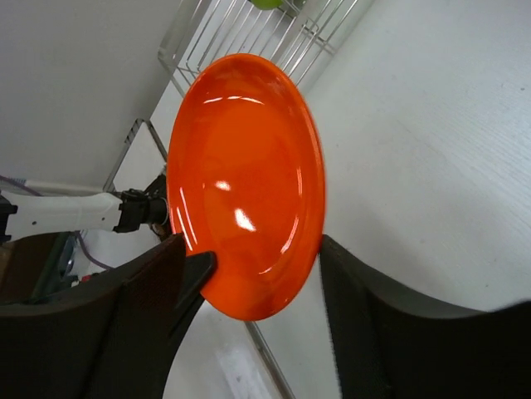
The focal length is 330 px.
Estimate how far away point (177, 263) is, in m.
0.133
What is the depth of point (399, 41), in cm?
43.6
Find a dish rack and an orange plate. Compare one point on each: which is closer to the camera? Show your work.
Dish rack: at (299, 35), depth ≈ 55.5 cm
Orange plate: at (246, 169), depth ≈ 19.8 cm
Depths: 19.8 < 55.5
Closer to the camera: orange plate
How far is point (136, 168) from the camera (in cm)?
89.3
